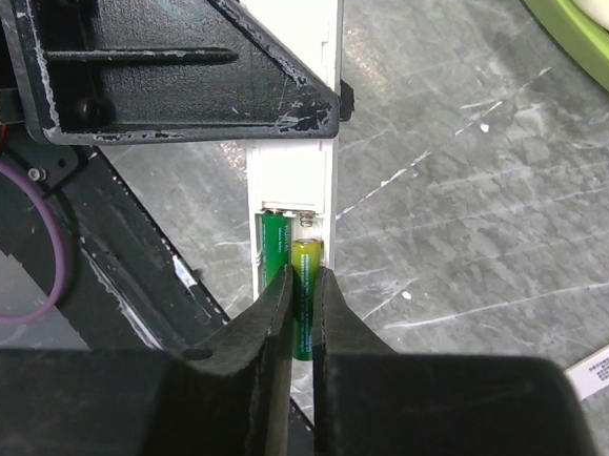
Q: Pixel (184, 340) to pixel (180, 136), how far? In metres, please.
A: Estimated: 0.278 metres.
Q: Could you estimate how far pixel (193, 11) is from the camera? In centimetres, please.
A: I'd say 11.5 centimetres.
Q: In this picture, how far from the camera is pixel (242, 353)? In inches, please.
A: Around 2.9 inches.
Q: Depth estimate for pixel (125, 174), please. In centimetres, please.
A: That's 34.3 centimetres.
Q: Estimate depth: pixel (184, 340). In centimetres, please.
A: 36.1 centimetres from the camera.
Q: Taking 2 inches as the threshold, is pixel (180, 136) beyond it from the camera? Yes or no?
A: yes
